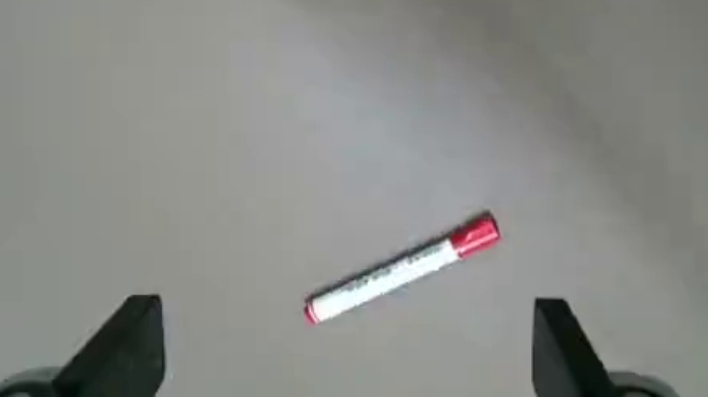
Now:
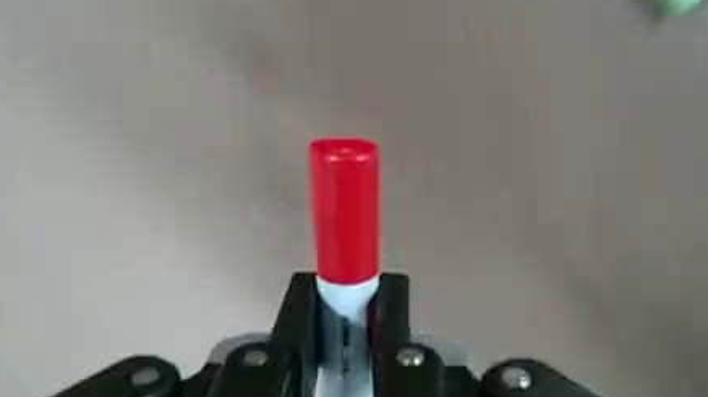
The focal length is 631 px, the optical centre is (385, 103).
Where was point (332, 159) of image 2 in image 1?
moved
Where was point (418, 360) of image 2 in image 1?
on the gripper
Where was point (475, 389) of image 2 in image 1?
on the gripper
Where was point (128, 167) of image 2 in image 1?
out of view
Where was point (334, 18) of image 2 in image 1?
out of view
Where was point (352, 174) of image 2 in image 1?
moved
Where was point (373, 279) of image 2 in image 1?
moved
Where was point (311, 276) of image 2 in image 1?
on the gripper
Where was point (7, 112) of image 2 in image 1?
out of view
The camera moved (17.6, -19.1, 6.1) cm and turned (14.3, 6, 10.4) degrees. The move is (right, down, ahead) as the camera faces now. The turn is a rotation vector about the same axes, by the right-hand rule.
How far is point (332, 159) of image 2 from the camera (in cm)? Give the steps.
Same point in image 1: it moved, so can't triangulate
Depth ~ 13.2 cm
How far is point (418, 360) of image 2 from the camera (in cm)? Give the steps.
Same point in image 1: it moves with the camera, so can't triangulate
Depth ~ 10.7 cm
